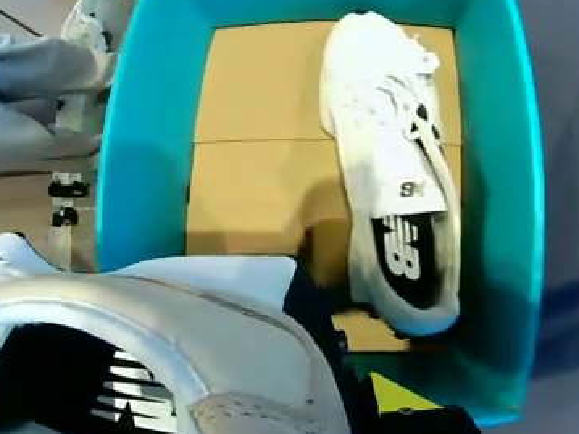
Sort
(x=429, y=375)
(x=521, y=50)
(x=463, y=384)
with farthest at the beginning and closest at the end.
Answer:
(x=429, y=375)
(x=463, y=384)
(x=521, y=50)

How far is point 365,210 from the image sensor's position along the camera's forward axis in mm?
227

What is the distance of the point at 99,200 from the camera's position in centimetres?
21.9

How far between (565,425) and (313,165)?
45.3 centimetres

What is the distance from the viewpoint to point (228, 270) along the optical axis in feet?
0.380

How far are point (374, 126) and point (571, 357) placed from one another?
0.354 m

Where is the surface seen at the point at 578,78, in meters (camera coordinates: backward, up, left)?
(-0.288, 0.190, -0.351)

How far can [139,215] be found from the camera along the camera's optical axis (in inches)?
10.43

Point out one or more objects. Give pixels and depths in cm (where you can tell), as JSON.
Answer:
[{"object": "shoe", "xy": [152, 383]}, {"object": "teal shoebox", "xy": [136, 157], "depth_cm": 25.5}]

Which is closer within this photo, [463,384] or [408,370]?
[463,384]

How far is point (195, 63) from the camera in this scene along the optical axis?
33.7 cm

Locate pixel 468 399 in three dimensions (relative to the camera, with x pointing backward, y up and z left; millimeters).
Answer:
(-196, -132, -126)

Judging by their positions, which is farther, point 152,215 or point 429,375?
point 152,215

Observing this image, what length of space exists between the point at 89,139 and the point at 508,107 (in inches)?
60.30

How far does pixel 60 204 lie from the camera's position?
129.7 centimetres

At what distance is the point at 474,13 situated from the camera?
24.5 centimetres

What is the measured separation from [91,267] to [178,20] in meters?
1.287

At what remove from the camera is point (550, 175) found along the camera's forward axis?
293 millimetres
